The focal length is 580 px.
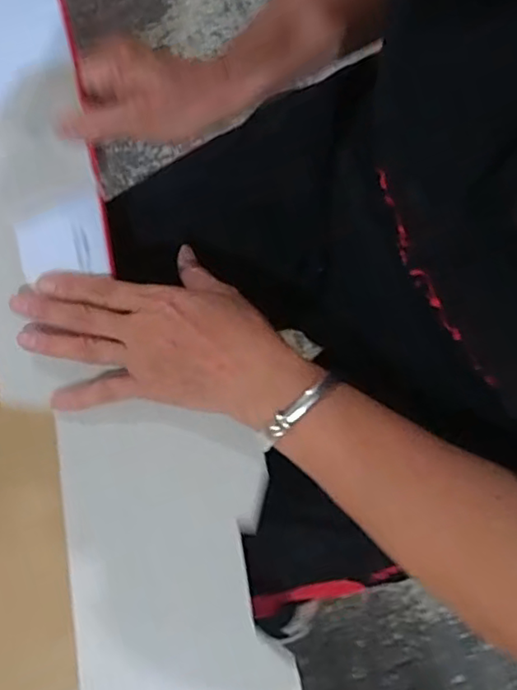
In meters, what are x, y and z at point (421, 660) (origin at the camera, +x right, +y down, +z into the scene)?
(0.245, 0.510, 1.047)

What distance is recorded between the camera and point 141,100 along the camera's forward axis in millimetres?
339

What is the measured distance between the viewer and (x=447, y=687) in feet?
3.43

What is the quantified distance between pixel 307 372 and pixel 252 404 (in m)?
0.04

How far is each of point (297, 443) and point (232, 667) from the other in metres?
0.15

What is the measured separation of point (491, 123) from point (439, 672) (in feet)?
3.17

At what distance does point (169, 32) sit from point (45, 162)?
39.21 inches

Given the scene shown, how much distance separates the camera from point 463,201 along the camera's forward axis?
0.37 m

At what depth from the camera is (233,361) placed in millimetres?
342

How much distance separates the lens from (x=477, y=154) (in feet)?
1.18

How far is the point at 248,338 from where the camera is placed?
13.65 inches

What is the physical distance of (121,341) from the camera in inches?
14.20

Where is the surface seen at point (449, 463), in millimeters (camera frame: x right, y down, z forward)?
(93, 59, 328)

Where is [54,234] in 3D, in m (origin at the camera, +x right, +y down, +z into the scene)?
(-0.140, -0.076, 0.369)

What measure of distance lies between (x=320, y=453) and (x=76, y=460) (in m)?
0.16

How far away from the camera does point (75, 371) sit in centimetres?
38.0

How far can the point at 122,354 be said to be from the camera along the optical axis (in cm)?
36.1

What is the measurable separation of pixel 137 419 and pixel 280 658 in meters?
0.17
